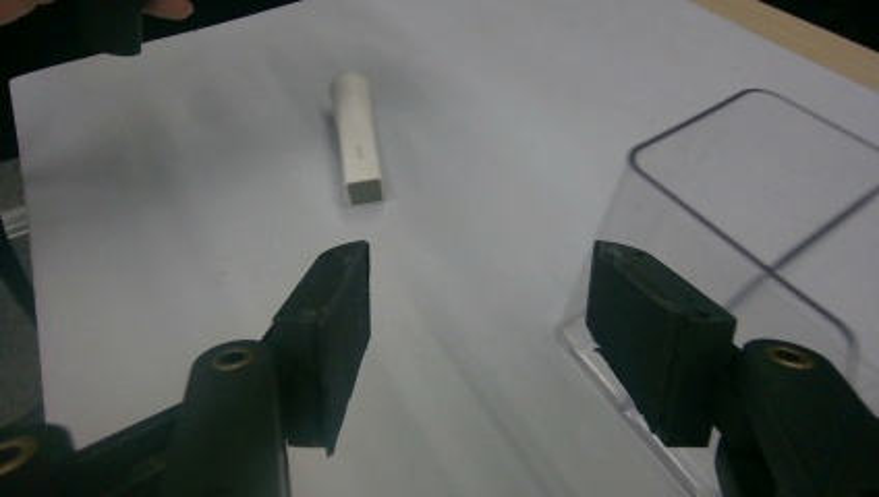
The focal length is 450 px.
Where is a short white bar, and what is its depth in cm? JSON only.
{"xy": [357, 141], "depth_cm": 25.1}
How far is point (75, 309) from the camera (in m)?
0.208
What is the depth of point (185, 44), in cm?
34.7
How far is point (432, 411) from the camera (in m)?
0.178
